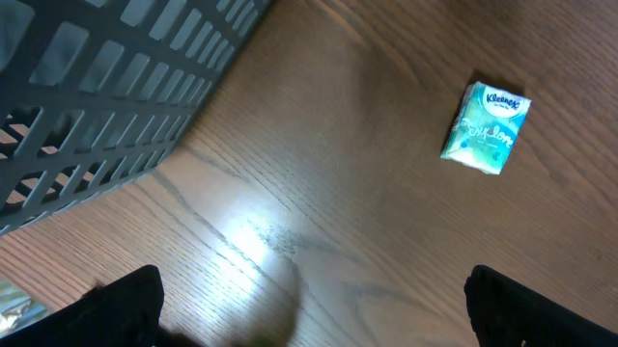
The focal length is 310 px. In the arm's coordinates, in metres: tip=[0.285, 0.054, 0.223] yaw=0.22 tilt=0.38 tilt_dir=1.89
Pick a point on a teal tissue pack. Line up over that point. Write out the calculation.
Teal tissue pack: pixel (494, 109)
Spot straight below the gripper: (319, 188)
Offset right in the image ≈ 0.158 m
Offset up in the image ≈ 0.078 m
Image right, in the arm's axes = (cos(yaw), sin(yaw)) = (cos(0.22), sin(0.22)) = (0.976, 0.218)
Image up, in the arm's axes = (-sin(yaw), cos(yaw)) = (-0.218, 0.976)
Move = offset right × image right + offset up × image up = 0.158 × (0.976, 0.218) + 0.078 × (-0.218, 0.976) = (0.137, 0.111) m
New position = tip + move = (0.285, 0.054) + (0.137, 0.111) = (0.422, 0.165) m
Distance to move = √(0.137² + 0.111²) = 0.176 m
Already lined up (within 0.02 m)? 0.176 ≥ 0.02, so no
